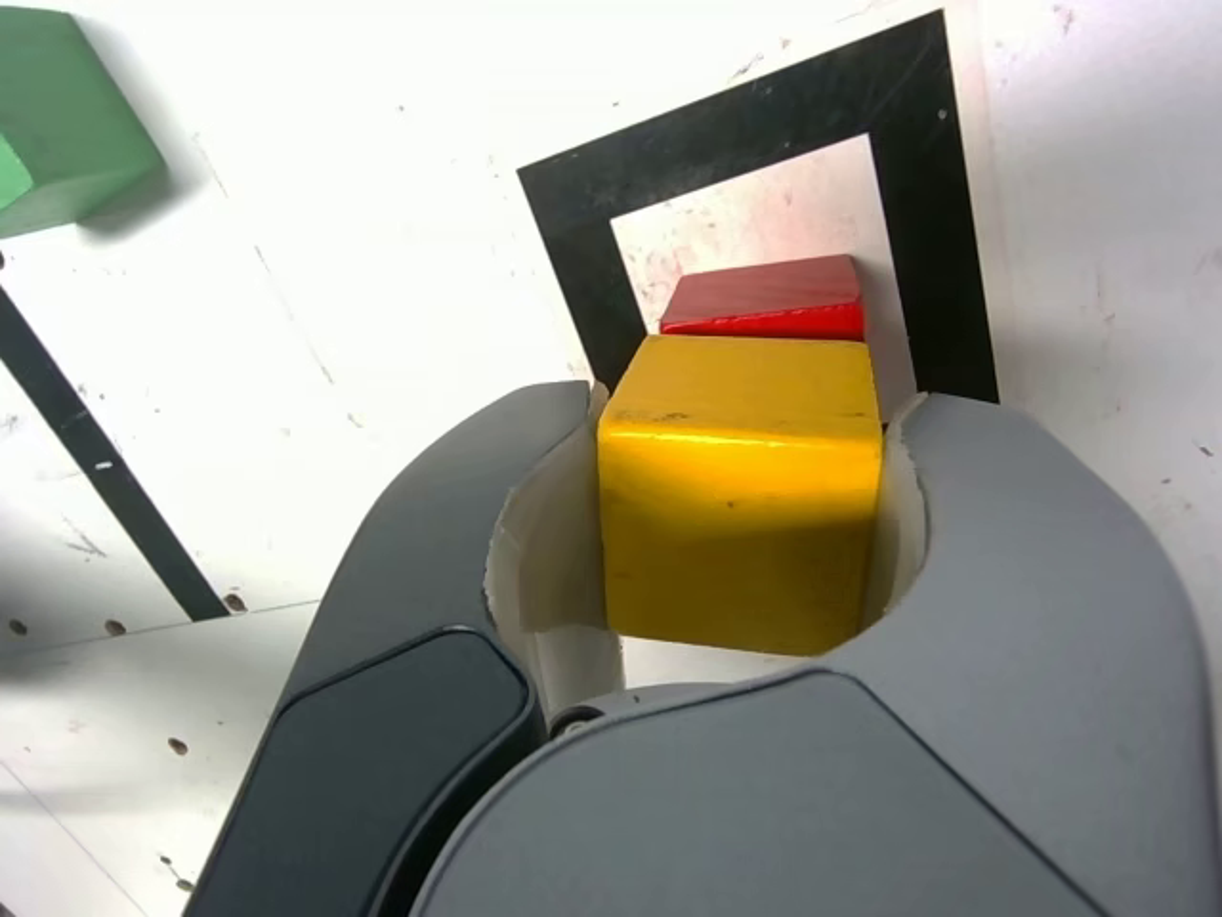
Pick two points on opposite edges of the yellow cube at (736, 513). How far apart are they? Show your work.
True size ≈ 5.4 cm
Opposite edges: (731, 647), (744, 336)
Size in the image = √((744 - 731)² + (647 - 336)²) = 311 px
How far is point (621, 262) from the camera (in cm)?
18.6
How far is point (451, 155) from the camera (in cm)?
18.2
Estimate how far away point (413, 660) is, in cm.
7.2
